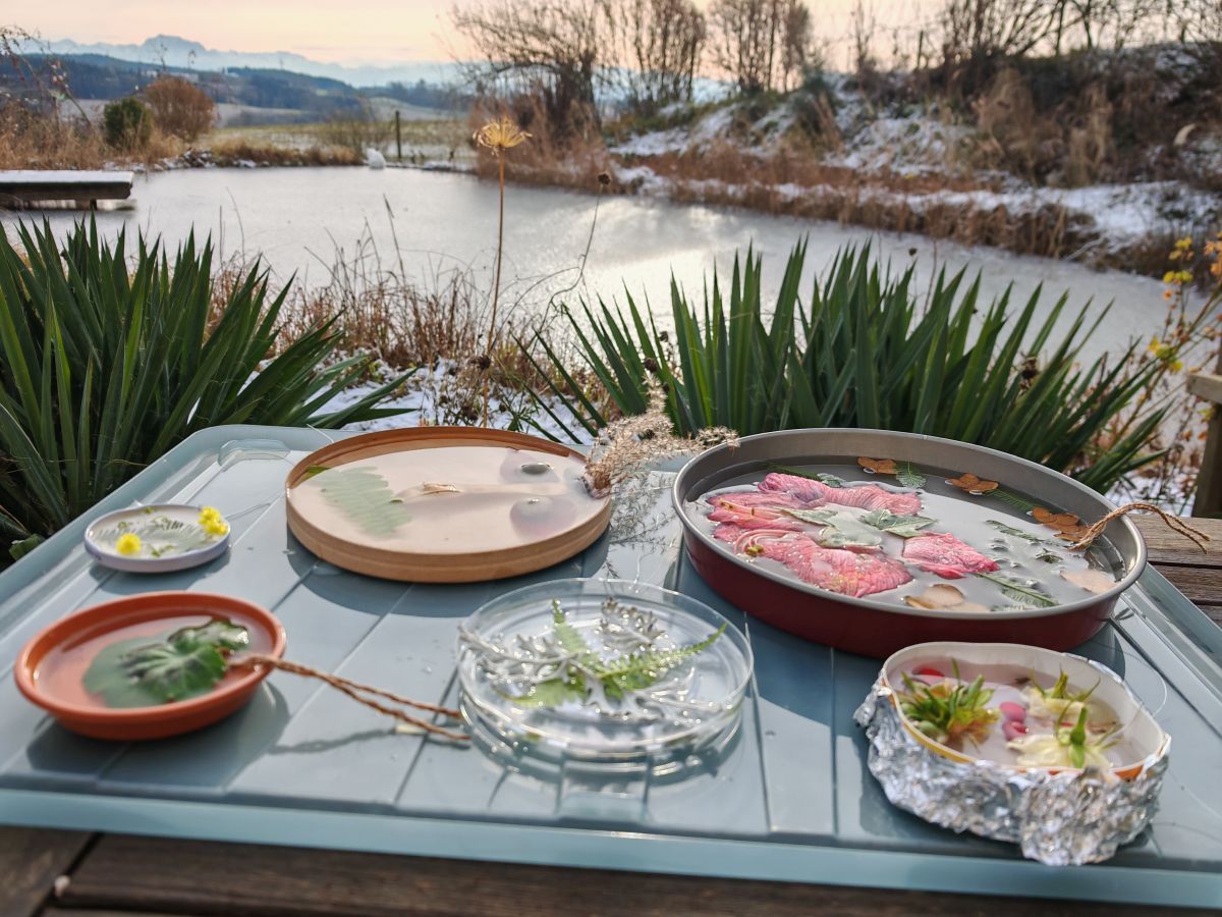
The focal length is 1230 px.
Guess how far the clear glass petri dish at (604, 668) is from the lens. Around 64.0 cm
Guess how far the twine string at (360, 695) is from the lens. Around 62.9 cm
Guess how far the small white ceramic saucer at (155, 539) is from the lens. Around 76.5 cm
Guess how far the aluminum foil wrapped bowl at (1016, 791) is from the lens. Around 54.2 cm
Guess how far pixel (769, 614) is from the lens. Around 71.4 cm
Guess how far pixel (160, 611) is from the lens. Around 66.9 cm
